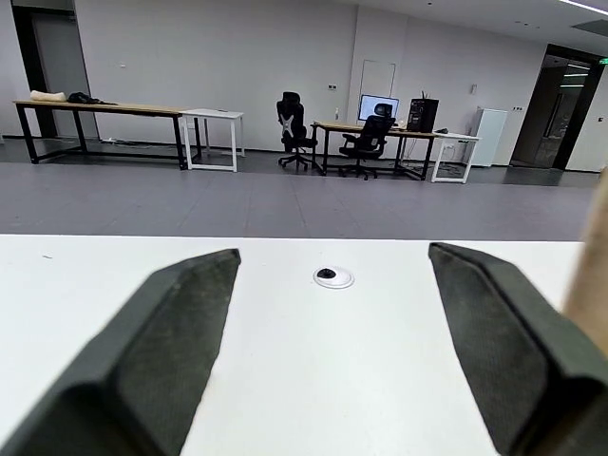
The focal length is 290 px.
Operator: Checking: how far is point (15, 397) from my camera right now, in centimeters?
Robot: roughly 21.5 centimeters
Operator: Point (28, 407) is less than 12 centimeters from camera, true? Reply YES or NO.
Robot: NO
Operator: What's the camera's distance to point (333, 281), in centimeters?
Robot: roughly 40.7 centimeters
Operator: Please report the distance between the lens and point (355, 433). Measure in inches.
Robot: roughly 8.6 inches
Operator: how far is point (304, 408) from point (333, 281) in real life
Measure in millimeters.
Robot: roughly 194 millimeters
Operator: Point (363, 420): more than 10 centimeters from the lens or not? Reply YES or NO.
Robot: YES
